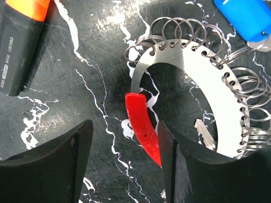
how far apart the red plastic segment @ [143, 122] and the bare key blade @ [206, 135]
58 millimetres
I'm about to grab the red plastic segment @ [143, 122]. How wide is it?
18 millimetres
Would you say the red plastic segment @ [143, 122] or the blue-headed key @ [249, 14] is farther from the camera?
the red plastic segment
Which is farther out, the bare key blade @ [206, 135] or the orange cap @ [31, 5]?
the bare key blade
